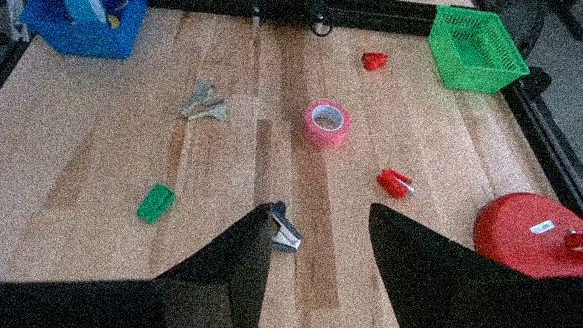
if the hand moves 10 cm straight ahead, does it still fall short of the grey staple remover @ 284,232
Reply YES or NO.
YES
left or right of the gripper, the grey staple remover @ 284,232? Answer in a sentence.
Relative to the gripper, the grey staple remover @ 284,232 is on the left.
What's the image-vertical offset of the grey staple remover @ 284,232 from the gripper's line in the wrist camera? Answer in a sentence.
The gripper's vertical error to the grey staple remover @ 284,232, expressed in its own frame, is 11.8 cm down.
